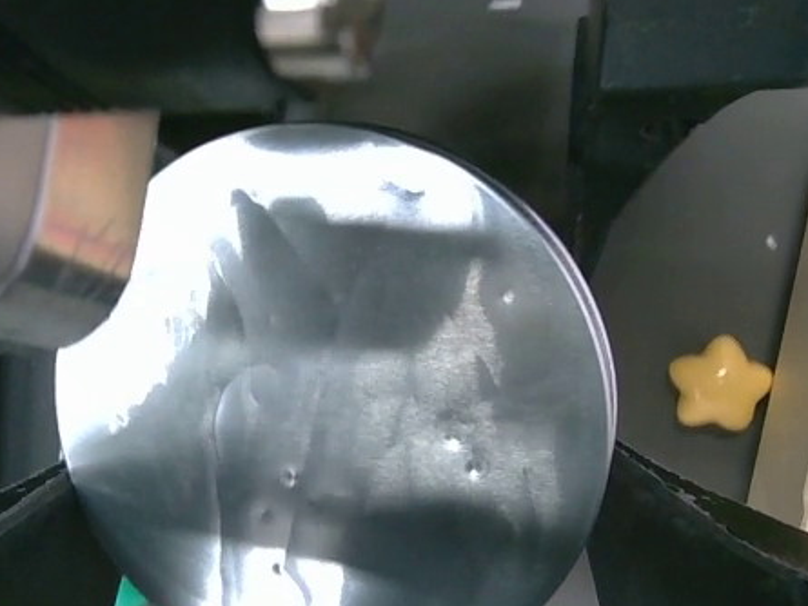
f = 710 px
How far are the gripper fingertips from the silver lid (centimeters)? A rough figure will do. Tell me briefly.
Distance from the fingertips to the silver lid: 5 cm.
